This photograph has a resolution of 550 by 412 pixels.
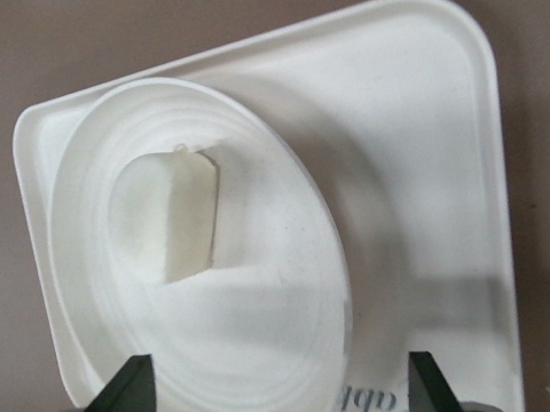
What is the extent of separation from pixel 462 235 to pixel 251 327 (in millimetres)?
124

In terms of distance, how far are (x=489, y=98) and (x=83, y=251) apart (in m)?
0.268

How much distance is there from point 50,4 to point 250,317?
0.756ft

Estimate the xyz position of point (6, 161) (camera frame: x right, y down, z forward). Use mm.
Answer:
(-202, -33, 349)

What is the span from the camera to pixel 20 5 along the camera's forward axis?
0.303m

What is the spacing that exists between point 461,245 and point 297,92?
9.7 cm

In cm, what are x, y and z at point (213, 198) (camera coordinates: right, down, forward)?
(-3.2, -0.4, 23.7)

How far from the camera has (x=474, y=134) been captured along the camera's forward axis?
0.161 metres

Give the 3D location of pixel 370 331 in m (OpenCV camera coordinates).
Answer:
(0.044, 0.058, 0.202)

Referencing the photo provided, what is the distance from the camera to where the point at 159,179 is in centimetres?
21.5

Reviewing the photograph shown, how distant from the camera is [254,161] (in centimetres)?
21.9

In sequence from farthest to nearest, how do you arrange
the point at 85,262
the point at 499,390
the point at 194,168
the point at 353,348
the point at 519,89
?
1. the point at 85,262
2. the point at 194,168
3. the point at 353,348
4. the point at 499,390
5. the point at 519,89

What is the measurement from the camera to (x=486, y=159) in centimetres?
16.0

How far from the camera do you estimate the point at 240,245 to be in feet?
0.774

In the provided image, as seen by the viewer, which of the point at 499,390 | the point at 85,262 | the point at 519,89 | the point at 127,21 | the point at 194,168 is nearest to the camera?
the point at 519,89

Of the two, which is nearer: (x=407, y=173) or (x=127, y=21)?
(x=407, y=173)

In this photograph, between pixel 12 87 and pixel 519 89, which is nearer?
pixel 519 89

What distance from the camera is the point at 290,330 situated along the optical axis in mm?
228

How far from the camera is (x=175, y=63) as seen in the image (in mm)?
228

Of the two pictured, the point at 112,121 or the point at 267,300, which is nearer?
the point at 267,300

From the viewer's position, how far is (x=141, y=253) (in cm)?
21.9

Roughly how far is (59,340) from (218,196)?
19.1cm

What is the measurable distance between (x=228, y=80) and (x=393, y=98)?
0.085 metres
